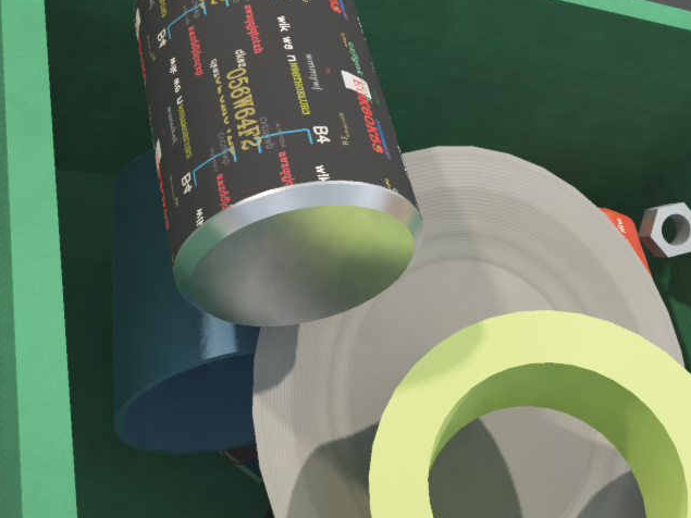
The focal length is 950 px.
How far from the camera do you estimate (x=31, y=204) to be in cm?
23.9

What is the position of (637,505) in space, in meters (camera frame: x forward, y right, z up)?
(0.377, 0.115, -0.098)

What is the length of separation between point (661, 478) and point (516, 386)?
5.3cm

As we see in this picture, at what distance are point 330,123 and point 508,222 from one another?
0.139 meters

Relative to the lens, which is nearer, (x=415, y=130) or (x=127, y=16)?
(x=127, y=16)

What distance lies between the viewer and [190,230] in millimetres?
256

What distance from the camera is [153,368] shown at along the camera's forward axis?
31.9 cm

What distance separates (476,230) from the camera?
0.373 m

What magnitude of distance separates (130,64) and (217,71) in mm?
119

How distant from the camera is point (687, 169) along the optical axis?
540 mm

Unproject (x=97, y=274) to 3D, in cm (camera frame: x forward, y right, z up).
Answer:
(42.3, -11.0, -0.7)

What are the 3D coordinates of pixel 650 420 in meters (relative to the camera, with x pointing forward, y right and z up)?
(0.295, 0.094, -0.050)

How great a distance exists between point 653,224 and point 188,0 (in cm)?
29.6

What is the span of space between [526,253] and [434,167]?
0.182 ft

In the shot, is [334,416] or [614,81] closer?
[334,416]

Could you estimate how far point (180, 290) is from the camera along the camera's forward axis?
0.276 meters

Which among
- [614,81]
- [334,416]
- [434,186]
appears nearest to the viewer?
[334,416]

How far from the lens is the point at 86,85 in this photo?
0.383 m

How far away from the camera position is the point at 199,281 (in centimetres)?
26.8

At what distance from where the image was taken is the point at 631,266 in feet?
1.303

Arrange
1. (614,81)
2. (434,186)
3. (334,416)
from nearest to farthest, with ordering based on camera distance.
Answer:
1. (334,416)
2. (434,186)
3. (614,81)

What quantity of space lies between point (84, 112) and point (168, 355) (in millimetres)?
134
